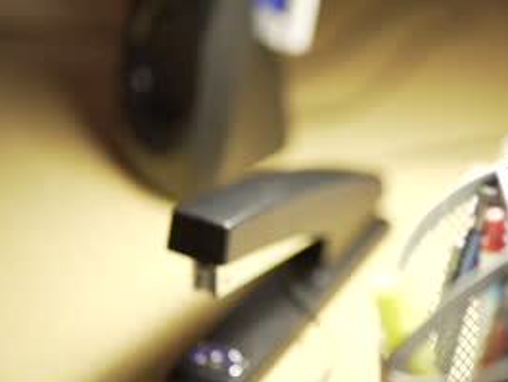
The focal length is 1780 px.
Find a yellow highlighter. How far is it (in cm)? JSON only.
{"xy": [401, 321], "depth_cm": 62.5}
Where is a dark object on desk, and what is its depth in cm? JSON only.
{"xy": [194, 79], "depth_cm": 87.1}
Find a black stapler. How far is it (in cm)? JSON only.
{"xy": [278, 285], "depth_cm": 81.2}
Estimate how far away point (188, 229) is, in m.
0.745
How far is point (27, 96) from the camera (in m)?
0.992
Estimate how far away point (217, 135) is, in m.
0.875
